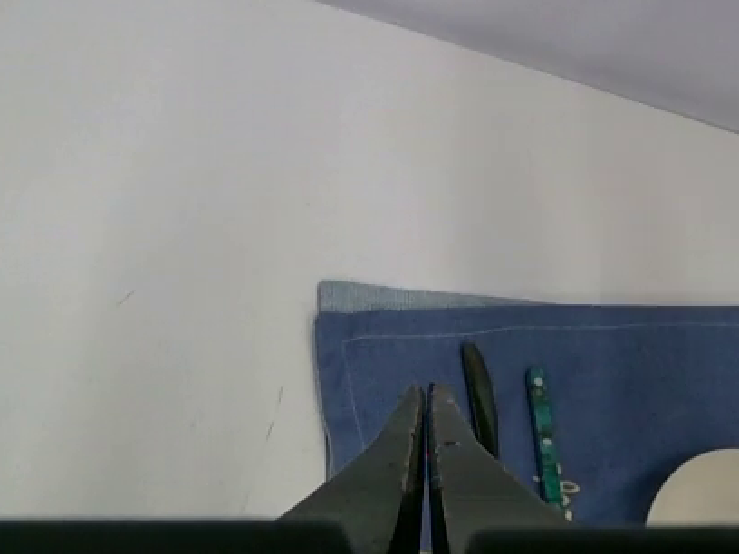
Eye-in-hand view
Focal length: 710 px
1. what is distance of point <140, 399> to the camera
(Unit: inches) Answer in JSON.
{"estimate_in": 16.9}
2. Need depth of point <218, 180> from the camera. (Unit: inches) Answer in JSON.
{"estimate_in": 20.6}
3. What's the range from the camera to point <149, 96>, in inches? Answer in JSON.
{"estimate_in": 21.5}
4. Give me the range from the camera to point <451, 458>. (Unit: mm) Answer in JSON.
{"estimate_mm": 100}
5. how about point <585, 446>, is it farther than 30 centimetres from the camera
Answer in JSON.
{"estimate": true}
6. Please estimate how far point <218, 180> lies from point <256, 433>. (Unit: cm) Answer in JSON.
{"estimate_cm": 19.1}
